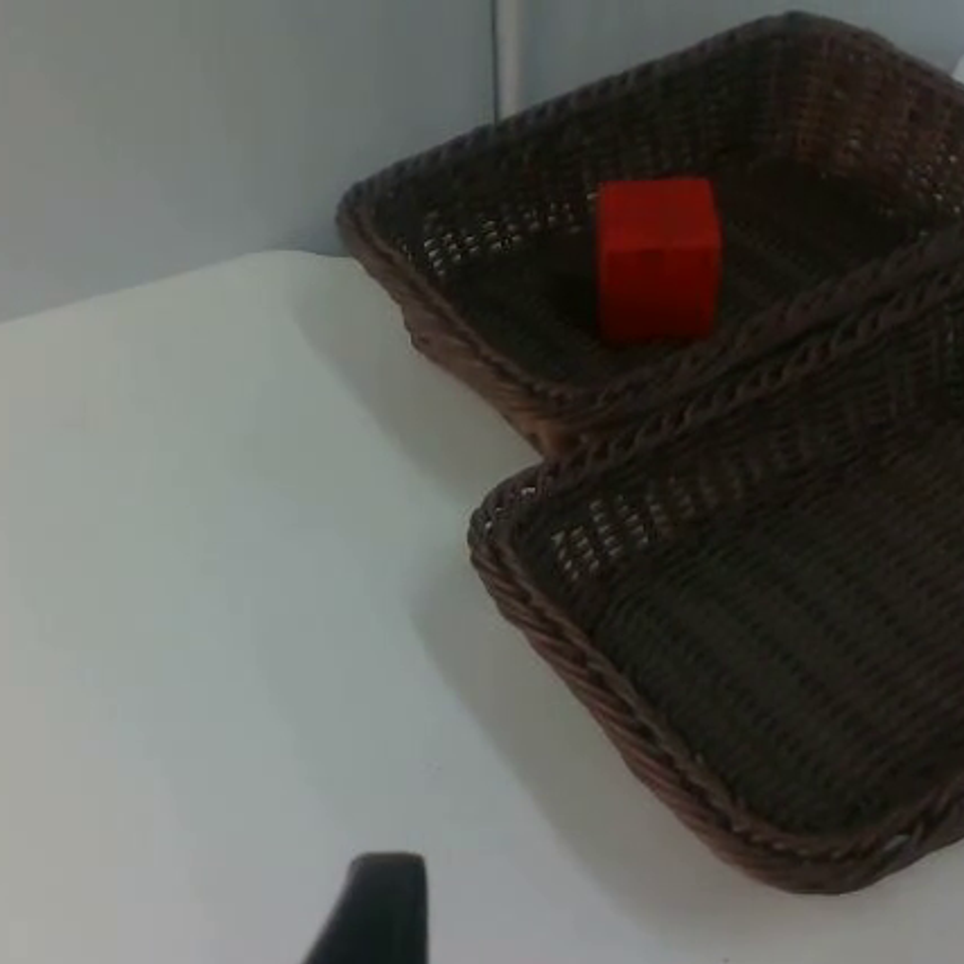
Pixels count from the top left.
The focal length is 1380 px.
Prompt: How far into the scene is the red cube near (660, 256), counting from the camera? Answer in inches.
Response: about 23.1 in

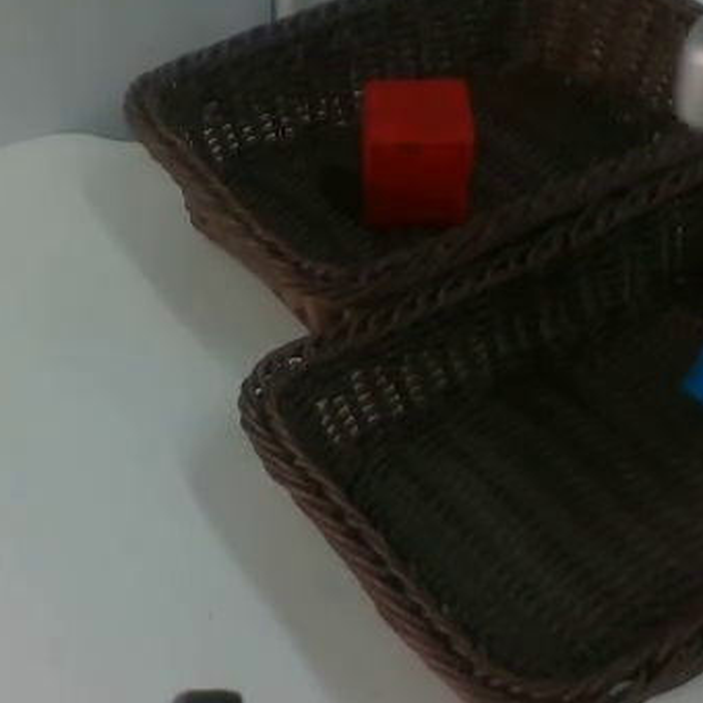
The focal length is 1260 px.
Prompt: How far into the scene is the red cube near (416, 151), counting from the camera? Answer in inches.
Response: about 23.2 in

